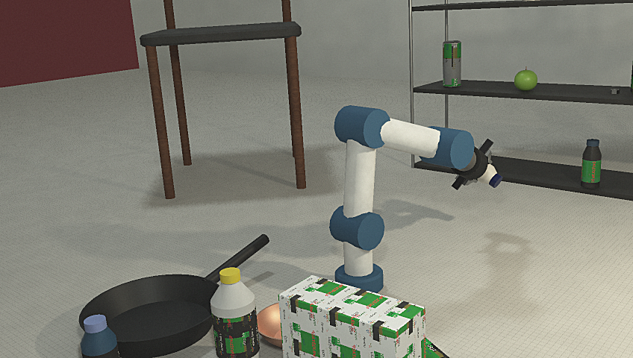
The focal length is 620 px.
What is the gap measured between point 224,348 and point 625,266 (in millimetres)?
779

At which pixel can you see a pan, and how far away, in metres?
(162,309), 1.128 metres

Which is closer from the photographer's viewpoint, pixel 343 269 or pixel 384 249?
pixel 343 269

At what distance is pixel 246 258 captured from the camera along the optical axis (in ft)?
3.984

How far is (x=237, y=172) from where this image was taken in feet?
6.637

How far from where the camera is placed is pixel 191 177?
1995 mm

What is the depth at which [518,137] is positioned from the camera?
2259 mm

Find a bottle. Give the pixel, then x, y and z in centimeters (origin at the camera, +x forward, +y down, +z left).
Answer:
[234, 318], at (90.8, 20.3, 11.9)

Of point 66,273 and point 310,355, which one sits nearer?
point 310,355

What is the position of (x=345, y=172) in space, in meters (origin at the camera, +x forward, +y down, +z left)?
(1.113, -0.011, -0.053)

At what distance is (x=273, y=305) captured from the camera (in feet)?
3.444

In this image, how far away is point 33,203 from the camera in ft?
5.975

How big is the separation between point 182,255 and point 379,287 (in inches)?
18.68

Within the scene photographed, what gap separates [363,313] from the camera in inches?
26.02

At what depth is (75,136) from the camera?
2775mm

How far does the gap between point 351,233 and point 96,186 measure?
114.5cm

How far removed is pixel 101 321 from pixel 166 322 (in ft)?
0.689

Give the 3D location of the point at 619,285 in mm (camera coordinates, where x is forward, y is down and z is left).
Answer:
(1120, 191, -544)

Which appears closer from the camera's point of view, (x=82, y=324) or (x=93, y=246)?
(x=82, y=324)
